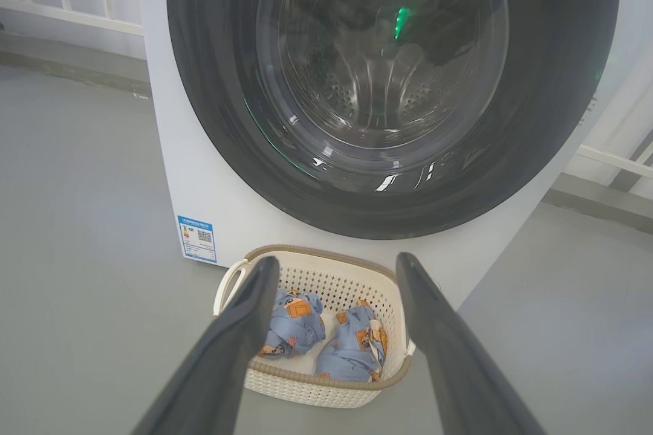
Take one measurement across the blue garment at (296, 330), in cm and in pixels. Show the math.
Real span ≈ 10.4 cm
Edges: (289, 356), (307, 292)
Span in the image = √((307 − 289)² + (356 − 292)²) = 66 px
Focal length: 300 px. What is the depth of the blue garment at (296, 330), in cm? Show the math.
Depth = focal length × real span ÷ span in the image = 300 × 10.4 ÷ 66 = 47.3 cm
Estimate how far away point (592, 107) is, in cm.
34.2
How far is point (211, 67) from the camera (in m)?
0.35
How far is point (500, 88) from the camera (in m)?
0.33
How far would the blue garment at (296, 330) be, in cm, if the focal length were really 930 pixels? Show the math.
Depth = focal length × real span ÷ span in the image = 930 × 10.4 ÷ 66 = 146.5 cm
